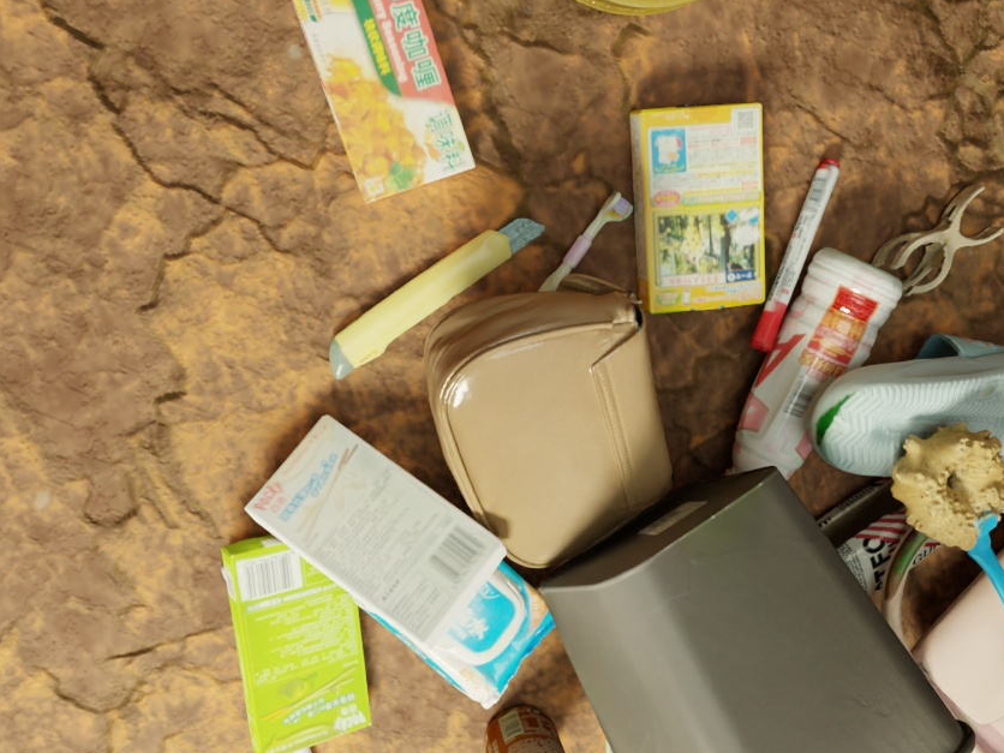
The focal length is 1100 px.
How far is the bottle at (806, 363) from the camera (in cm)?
80.1
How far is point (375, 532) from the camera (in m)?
0.716
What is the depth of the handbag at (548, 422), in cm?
73.1
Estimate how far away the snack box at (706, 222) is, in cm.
77.0
